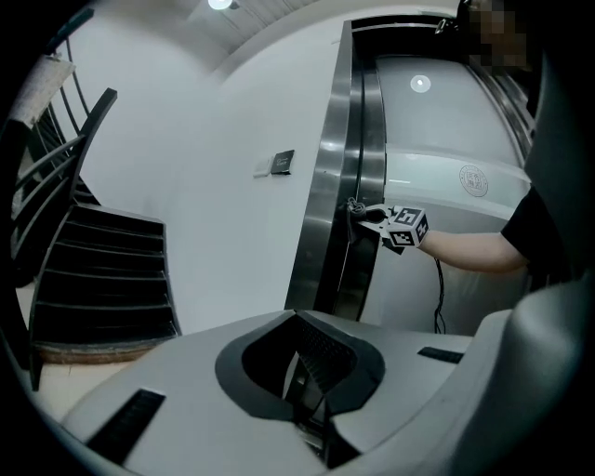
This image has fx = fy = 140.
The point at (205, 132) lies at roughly 110.6 cm from the camera.
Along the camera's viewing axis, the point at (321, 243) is 30.5 cm out.
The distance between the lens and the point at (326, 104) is 40.3 cm.
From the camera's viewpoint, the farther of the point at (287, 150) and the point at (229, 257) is the point at (229, 257).
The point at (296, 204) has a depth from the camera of 40.4 cm.
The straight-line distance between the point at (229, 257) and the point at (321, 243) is 41.7 cm.
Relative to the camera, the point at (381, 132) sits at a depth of 45.0 cm.
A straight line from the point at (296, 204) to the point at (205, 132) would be 149.9 cm long.
